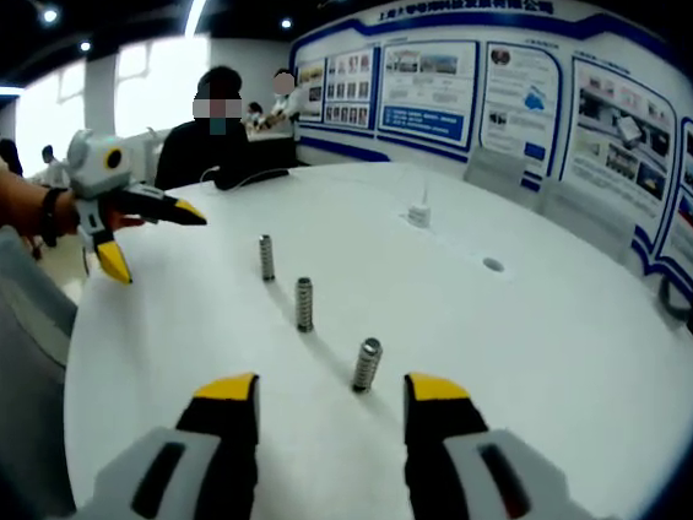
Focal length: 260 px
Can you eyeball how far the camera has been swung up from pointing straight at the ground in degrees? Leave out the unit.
58
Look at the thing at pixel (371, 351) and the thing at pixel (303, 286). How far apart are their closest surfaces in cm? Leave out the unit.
7
